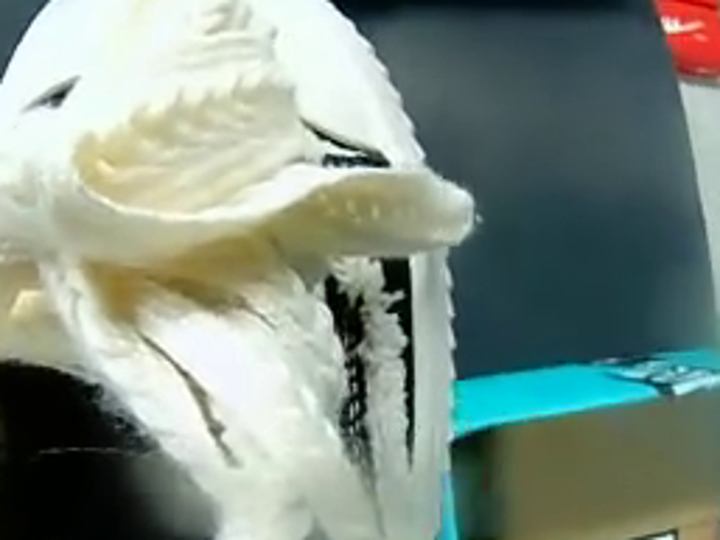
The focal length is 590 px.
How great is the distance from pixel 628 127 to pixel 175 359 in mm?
459

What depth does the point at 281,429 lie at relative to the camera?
6.1 centimetres

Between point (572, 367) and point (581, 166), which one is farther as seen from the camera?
point (581, 166)

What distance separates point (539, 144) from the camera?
1.409ft

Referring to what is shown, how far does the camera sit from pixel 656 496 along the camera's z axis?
397 millimetres

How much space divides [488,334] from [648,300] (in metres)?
0.133

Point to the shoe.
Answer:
(147, 435)

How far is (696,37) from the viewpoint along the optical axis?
1.207 meters

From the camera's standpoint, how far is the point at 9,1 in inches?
16.95

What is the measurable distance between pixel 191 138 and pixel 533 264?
0.376m

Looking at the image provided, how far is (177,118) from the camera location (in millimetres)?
70

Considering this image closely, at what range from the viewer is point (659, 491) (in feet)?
1.306

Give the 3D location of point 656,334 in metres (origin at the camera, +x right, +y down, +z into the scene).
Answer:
(0.227, 0.042, 0.414)

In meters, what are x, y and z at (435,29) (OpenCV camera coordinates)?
(0.055, -0.192, 0.438)

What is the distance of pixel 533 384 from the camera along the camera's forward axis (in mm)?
327

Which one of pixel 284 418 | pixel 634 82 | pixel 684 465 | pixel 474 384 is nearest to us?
pixel 284 418

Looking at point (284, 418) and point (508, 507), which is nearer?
point (284, 418)

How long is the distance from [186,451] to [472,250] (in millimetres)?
372
